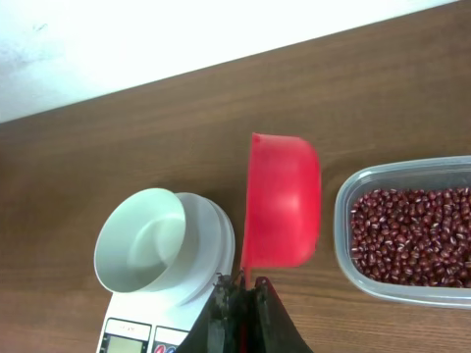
Input: 10 mm wide hole, the red plastic scoop pass or not
Output: no
Input: Give me a length estimate for the red plastic scoop. Reply in plain English.
Output: The maximum extent of the red plastic scoop is roughly 43 mm.
Input: Compute the depth of the scale @ (150,318) in camera coordinates. Reply in plain English.
Output: The camera sees the scale @ (150,318) at a depth of 360 mm.
Input: how far away is the red plastic scoop from the camera in this shot
Reply in plain English.
Output: Along the camera's viewing axis, the red plastic scoop is 97 mm out.
